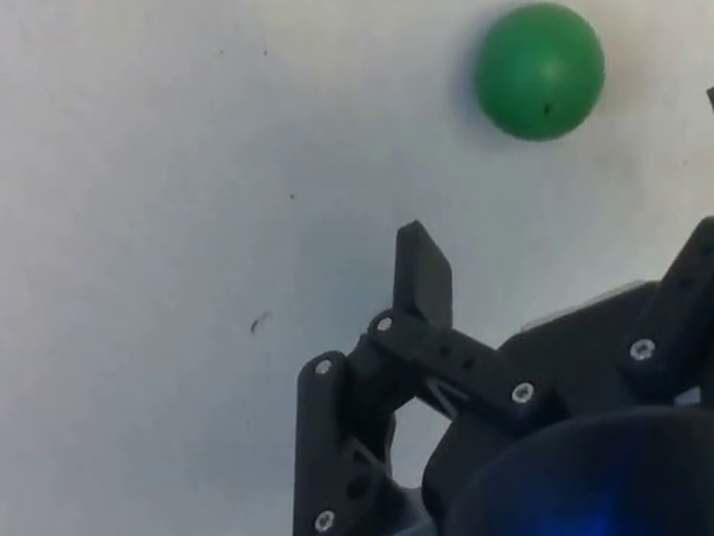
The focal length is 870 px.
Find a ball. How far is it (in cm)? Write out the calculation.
Location: (540, 72)
Edge pixels: (538, 2), (538, 140)
Size in pixels = 140 − 2 = 138 px
Actual size ≈ 4.4 cm
Distance from the camera = focal length × actual size / size in pixels = 870 × 4.4 / 138 = 27.7 cm
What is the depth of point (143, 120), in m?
0.330
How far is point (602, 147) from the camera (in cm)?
33.8
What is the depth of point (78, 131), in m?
0.334
